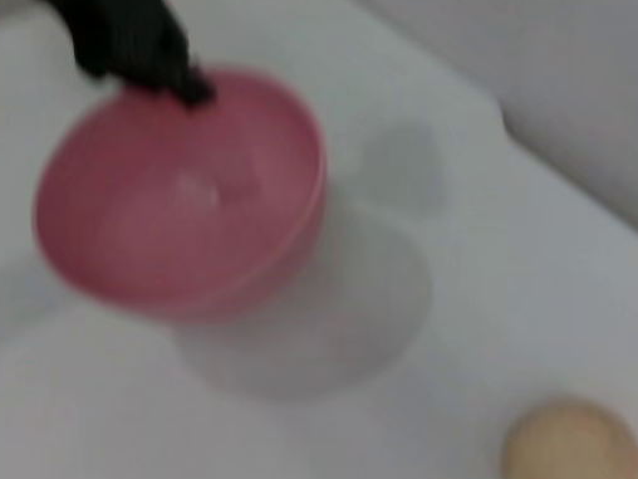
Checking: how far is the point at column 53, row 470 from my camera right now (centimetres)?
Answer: 38.9
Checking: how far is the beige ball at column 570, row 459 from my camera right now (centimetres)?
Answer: 33.0
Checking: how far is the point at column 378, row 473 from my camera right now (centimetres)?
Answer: 36.7
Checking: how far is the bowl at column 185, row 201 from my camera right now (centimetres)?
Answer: 43.8
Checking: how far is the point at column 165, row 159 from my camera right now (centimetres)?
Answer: 43.9
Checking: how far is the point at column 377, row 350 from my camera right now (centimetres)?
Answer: 41.6
